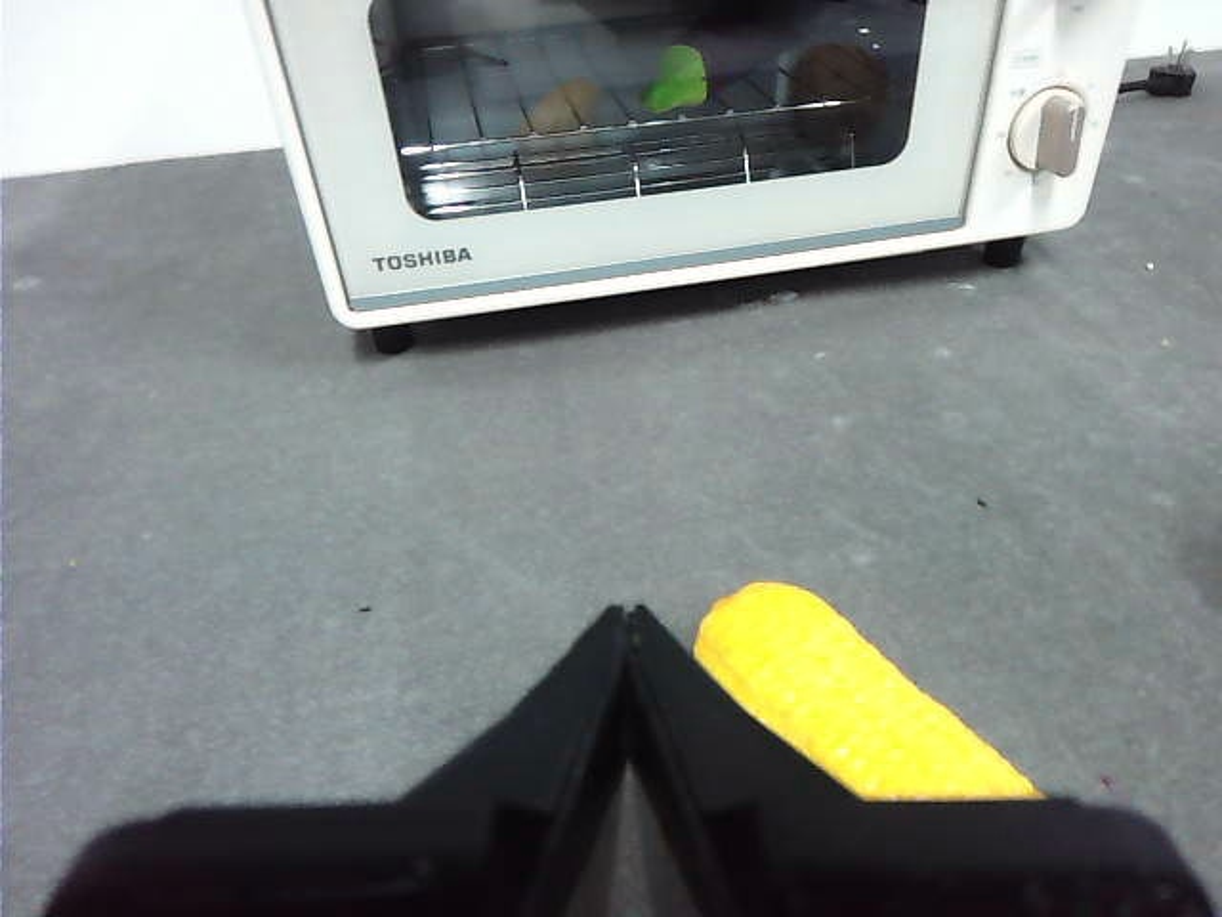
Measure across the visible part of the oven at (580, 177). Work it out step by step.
Physical size ≈ 36.1 cm
Edges: (291, 177), (1096, 177)
Size in pixels = 1096 − 291 = 805 px
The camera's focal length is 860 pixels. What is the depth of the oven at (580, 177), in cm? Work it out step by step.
Depth = focal length × physical size / size in pixels = 860 × 36.1 / 805 = 38.6 cm
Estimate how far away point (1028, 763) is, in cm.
23.3
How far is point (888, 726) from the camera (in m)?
0.186
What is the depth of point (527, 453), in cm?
35.0
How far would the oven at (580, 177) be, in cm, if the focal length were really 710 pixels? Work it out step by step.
Depth = focal length × physical size / size in pixels = 710 × 36.1 / 805 = 31.8 cm
